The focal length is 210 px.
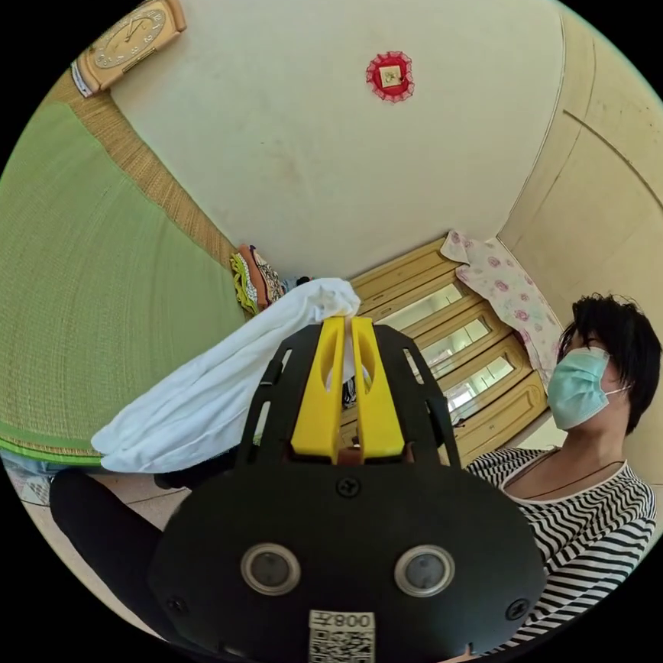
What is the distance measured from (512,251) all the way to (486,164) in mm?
1476

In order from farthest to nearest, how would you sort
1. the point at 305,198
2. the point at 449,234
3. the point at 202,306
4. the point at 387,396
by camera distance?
the point at 449,234
the point at 305,198
the point at 202,306
the point at 387,396

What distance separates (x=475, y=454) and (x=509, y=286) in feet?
4.851

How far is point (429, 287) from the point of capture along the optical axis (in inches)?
67.22

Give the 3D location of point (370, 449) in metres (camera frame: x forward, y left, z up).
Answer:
(0.061, -0.012, -0.037)

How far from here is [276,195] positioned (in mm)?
976

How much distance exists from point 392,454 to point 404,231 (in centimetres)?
187.5

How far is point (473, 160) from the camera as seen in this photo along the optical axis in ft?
3.442

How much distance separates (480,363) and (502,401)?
37.3cm

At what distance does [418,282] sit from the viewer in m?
1.746

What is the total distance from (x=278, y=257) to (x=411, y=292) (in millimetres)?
1112

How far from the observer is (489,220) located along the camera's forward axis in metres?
1.824

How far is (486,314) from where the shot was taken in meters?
1.544

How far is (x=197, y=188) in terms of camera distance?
760 mm

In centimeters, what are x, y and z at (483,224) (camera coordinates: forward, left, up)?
(185.9, -170.7, 121.7)

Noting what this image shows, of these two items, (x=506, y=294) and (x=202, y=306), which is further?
(x=506, y=294)

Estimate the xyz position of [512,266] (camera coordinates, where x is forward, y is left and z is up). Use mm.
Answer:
(1579, -1763, 638)

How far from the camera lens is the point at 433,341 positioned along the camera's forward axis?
1607 millimetres

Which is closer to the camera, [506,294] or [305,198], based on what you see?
[305,198]

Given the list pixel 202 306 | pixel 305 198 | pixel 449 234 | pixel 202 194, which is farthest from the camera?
pixel 449 234

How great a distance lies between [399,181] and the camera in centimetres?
113.2

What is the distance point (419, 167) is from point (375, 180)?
331mm

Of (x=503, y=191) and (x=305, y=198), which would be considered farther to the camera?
(x=503, y=191)
